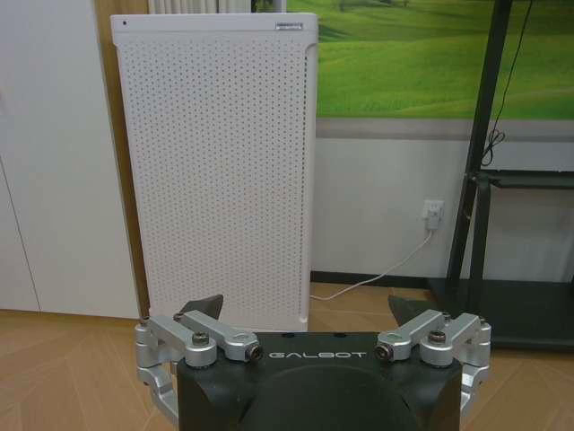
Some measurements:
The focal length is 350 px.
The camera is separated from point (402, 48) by 53.2 inches.
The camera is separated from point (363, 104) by 56.4 inches.
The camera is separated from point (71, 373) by 44.9 inches.
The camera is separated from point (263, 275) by 45.2 inches.
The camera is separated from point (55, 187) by 45.3 inches.
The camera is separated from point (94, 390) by 42.6 inches.
